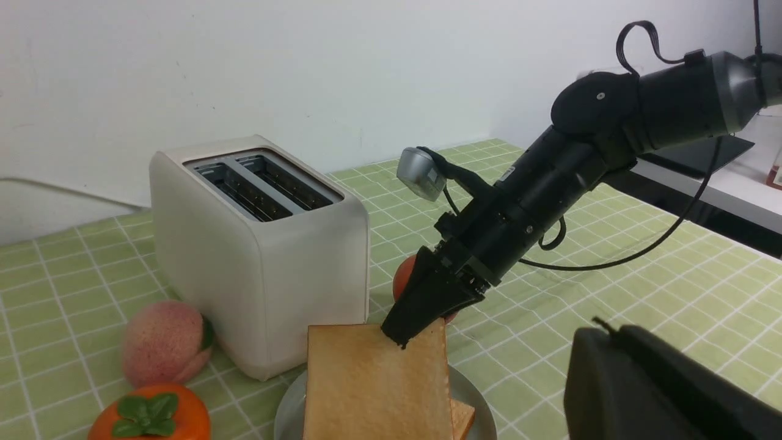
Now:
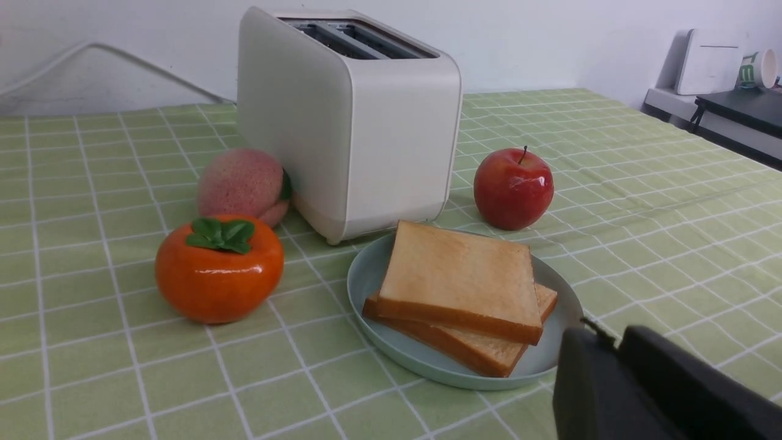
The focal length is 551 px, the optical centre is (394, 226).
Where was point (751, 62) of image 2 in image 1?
hidden
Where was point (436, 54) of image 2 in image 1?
[341, 193]
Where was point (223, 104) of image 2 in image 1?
[142, 212]
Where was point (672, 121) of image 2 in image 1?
hidden
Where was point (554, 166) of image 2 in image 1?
hidden
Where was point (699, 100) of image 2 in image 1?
hidden
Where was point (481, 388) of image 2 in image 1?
out of view
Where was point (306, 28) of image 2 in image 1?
[216, 167]
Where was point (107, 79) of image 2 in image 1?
[20, 209]
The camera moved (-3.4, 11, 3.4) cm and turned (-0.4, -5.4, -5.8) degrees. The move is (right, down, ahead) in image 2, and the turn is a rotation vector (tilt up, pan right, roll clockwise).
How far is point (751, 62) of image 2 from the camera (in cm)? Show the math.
Same point in image 1: hidden, so can't triangulate
Depth: about 128.0 cm
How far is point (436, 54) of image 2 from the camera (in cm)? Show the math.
Same point in image 1: (341, 193)
Lens distortion: small
Corrected for the turn = (341, 193) rotated by (0.4, 5.4, 5.8) degrees = (397, 187)
Parallax in y = 187 - 54 = 133 px
Pixels from centre = 187 - 226 = -39 px
Depth = (focal length * move down - pixels from centre * move ahead) / parallax = (551 * 11 - (-39) * 3.4) / 133 = (6061 - (-132.6)) / 133 = 6193.6 / 133 = 46.6 cm
